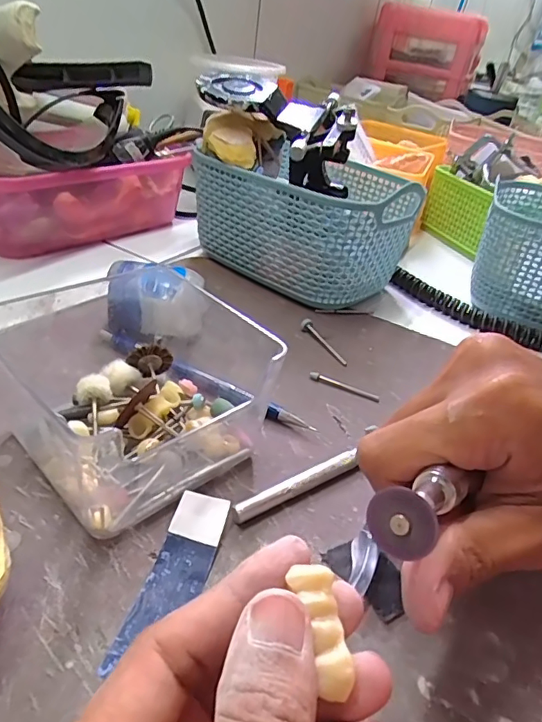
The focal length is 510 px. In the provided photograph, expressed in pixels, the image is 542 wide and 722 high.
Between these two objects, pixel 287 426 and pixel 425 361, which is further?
pixel 425 361

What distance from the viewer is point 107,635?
17.0 centimetres

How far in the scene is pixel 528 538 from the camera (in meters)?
0.155

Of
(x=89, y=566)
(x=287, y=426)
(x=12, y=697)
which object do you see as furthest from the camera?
(x=287, y=426)

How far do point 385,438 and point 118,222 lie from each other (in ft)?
1.141

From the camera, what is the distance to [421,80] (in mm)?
975

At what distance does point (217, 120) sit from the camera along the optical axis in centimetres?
36.0

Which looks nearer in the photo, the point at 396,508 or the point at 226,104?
the point at 396,508

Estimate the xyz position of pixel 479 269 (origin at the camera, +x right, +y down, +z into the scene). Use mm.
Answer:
(163, -72, 402)

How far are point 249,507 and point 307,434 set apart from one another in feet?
0.204

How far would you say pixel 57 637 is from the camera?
6.59 inches

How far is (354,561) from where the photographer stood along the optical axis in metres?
0.202

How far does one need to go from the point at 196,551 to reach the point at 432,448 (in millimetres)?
99

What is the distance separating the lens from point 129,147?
414mm

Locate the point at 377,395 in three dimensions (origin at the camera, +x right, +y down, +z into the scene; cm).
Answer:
(6.2, 2.0, 29.8)

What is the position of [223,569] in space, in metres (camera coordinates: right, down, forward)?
(-0.018, 0.080, 0.196)

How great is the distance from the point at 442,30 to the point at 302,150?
2.624ft

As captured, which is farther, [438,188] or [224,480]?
[438,188]

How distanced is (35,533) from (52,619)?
0.122 ft

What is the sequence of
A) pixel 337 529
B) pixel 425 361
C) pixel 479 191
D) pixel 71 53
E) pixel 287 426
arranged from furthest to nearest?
pixel 71 53
pixel 479 191
pixel 425 361
pixel 287 426
pixel 337 529

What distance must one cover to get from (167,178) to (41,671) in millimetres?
388

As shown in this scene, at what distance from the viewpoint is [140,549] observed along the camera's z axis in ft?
0.649

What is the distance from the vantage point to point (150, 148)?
0.425 metres
